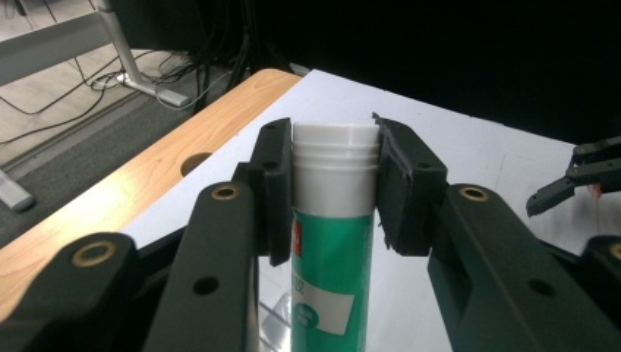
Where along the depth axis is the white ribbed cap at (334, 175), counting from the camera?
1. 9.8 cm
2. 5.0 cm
1.
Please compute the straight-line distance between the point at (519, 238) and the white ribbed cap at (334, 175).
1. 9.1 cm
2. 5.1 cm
2.
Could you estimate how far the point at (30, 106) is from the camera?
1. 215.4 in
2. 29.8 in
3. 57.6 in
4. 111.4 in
3.
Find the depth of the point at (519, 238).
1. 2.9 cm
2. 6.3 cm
2.
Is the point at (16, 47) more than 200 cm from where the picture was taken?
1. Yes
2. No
2.
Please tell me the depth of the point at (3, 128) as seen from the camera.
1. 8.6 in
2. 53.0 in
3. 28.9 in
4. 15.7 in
2.
